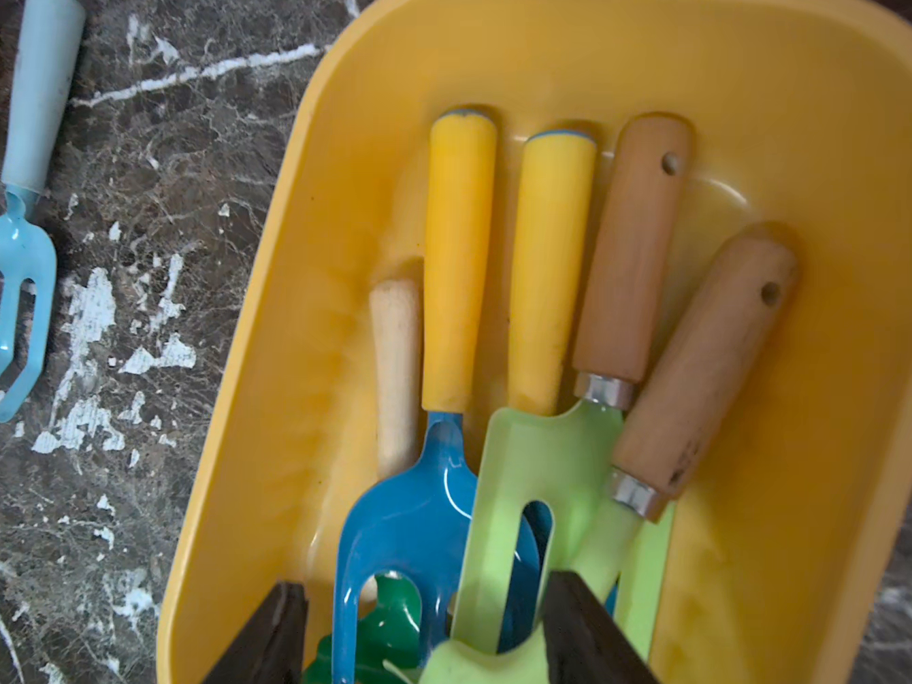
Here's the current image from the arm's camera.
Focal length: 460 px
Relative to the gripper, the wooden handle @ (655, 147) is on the right.
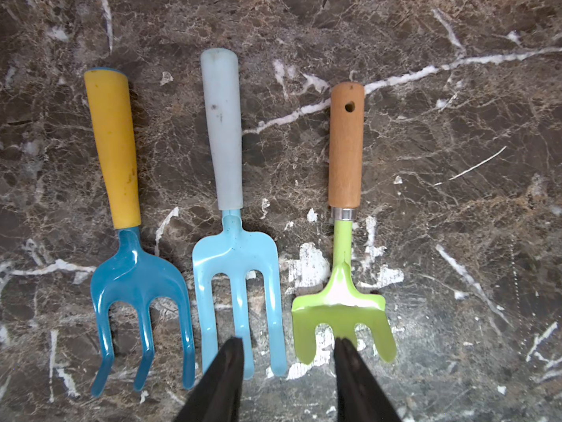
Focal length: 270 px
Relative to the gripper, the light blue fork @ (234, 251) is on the left.
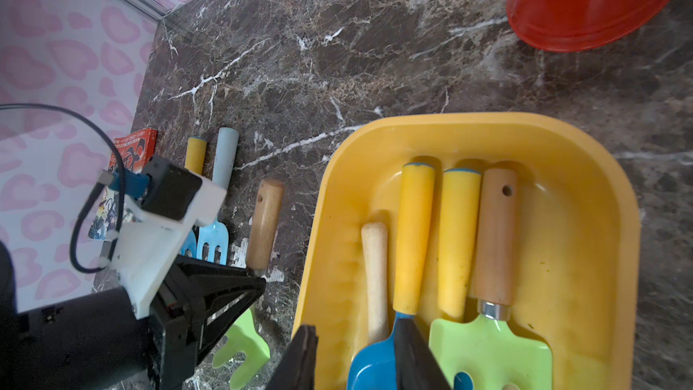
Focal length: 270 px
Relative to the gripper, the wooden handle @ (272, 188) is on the left.
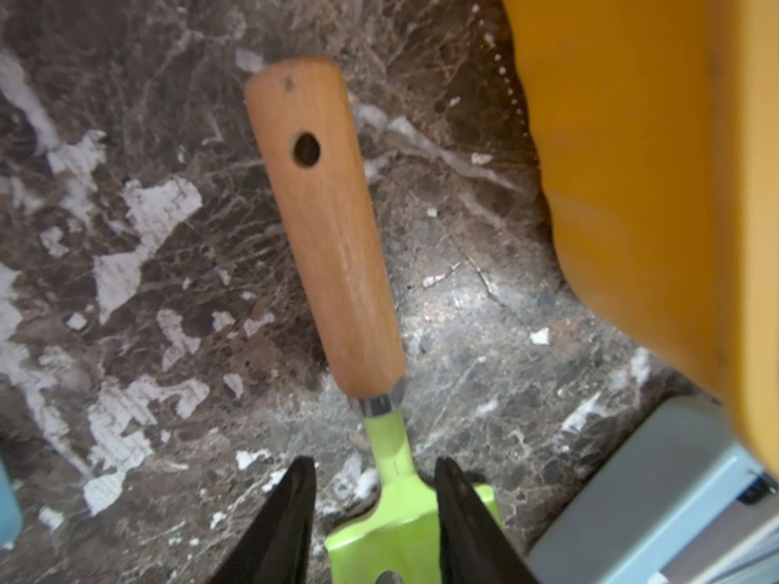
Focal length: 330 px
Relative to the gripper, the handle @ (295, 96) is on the left.
